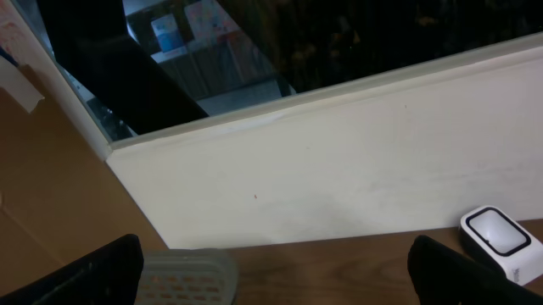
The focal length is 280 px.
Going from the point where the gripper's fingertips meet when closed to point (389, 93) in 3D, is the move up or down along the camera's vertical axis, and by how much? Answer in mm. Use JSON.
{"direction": "up", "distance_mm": 142}

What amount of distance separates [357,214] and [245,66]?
1.381 ft

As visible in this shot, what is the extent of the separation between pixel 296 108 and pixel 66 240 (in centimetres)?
54.4

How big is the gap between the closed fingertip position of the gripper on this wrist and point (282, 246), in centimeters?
67.1

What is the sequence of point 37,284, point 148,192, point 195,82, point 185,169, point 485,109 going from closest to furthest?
point 37,284 < point 485,109 < point 195,82 < point 185,169 < point 148,192

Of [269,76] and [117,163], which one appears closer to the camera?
[269,76]

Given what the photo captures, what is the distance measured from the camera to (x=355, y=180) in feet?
1.971

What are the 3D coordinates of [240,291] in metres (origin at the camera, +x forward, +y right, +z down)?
(0.654, -0.079, 0.329)

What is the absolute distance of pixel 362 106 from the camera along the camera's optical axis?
0.517 meters

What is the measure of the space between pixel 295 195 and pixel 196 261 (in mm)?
297

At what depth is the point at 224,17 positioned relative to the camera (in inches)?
20.76

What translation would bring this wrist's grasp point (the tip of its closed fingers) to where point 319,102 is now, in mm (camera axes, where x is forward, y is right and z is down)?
(434, 89, -132)

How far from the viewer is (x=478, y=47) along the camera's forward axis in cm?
48.1

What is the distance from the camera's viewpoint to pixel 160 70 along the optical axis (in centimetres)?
60.5

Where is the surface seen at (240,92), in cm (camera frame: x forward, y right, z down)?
(59.9, -7.1, -13.1)

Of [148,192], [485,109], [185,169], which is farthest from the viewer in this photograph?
[148,192]

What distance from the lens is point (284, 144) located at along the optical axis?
1.920 ft

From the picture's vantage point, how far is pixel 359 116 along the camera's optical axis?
1.729ft

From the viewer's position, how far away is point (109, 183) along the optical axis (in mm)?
691

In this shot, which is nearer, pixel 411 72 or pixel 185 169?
pixel 411 72

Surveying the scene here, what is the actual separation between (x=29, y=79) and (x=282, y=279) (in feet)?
2.315

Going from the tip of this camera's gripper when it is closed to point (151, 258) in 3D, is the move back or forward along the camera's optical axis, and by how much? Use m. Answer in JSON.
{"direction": "forward", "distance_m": 0.359}

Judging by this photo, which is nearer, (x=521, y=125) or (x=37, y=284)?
(x=37, y=284)

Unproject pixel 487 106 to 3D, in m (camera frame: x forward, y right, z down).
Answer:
(0.481, 0.378, -0.083)

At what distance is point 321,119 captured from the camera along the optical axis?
0.543m

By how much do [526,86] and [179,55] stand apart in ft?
2.109

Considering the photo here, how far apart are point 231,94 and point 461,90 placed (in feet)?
1.442
